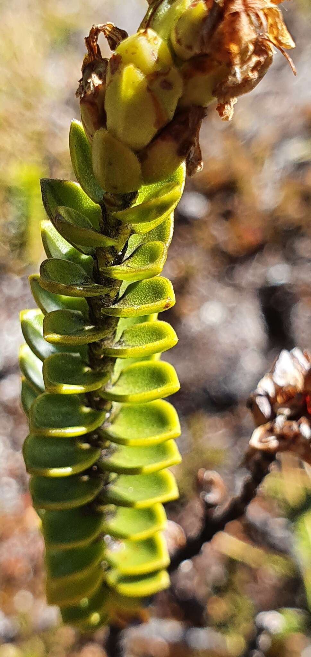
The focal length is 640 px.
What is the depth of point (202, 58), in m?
0.055
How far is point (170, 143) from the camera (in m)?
0.057
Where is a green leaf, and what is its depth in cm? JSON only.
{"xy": [83, 162], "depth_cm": 6.7}
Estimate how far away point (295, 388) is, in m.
0.096
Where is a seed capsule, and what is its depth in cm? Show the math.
Location: (141, 89)
Endpoints: (133, 149), (149, 29)
Apparent size = √((149 - 133)² + (149 - 29)²) = 121 px
Actual size ≈ 1.0 cm
Depth = focal length × actual size / apparent size = 640 × 1.0 / 121 = 5.3 cm
